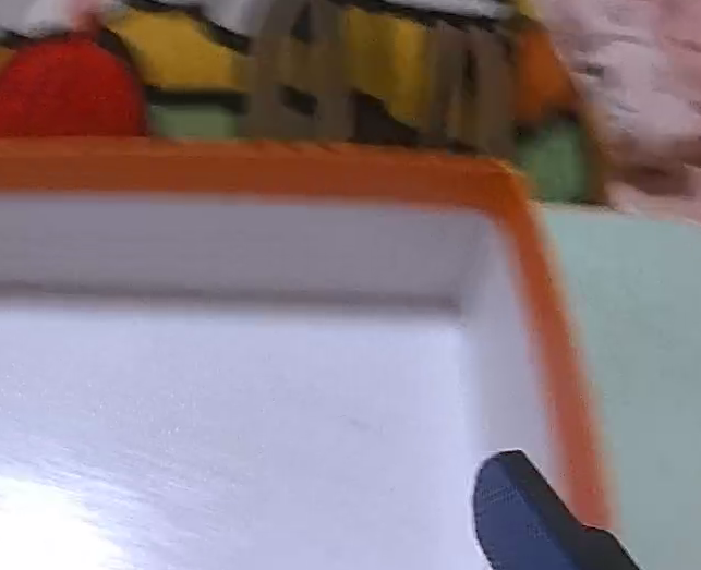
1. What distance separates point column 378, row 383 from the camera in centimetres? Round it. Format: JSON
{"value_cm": 22}
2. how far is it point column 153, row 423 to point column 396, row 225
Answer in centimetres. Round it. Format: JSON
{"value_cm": 10}
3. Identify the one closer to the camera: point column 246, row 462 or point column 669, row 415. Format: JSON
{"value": "point column 246, row 462"}
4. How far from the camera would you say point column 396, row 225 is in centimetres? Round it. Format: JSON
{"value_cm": 20}
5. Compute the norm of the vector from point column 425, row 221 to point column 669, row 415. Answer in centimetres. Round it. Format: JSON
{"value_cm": 12}
